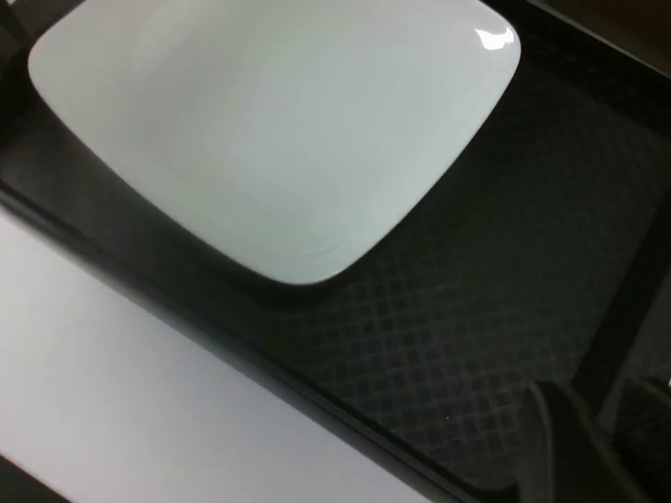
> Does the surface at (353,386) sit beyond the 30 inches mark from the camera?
no
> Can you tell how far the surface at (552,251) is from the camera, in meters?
0.376 meters
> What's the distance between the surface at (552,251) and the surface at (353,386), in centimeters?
14.5 centimeters
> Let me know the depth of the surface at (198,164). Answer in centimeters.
38.4 centimeters
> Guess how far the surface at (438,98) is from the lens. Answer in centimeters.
39.5 centimeters
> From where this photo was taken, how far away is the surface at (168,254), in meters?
0.366 meters
